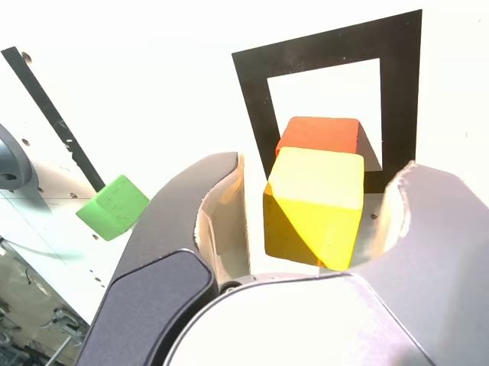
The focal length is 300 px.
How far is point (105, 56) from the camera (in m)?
0.205
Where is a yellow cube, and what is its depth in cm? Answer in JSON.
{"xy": [313, 194], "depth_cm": 12.2}
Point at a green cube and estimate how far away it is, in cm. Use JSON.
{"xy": [112, 211], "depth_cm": 25.5}
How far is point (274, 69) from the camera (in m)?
0.172
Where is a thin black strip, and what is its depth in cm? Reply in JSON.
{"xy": [40, 94], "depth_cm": 24.9}
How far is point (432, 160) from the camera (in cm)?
17.4
